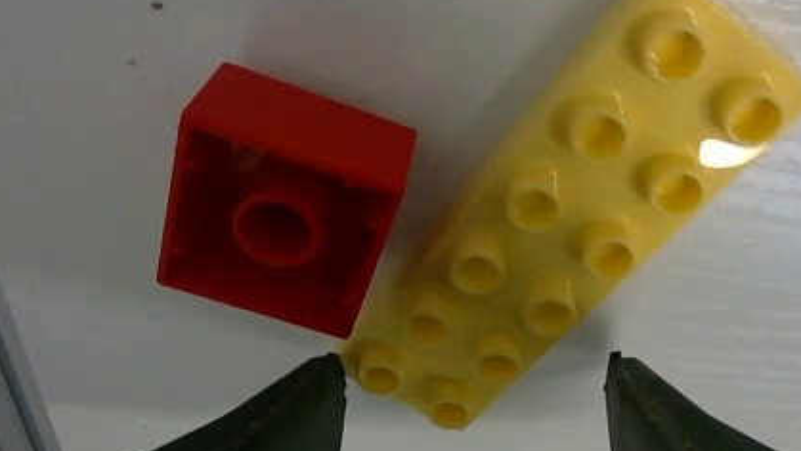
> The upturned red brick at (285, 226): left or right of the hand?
Easy: left.
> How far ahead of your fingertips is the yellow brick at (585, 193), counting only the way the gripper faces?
0.5 cm along the approach axis.
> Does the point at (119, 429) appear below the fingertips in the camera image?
Yes.
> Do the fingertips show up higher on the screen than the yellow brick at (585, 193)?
No.
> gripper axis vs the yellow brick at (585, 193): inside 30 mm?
no
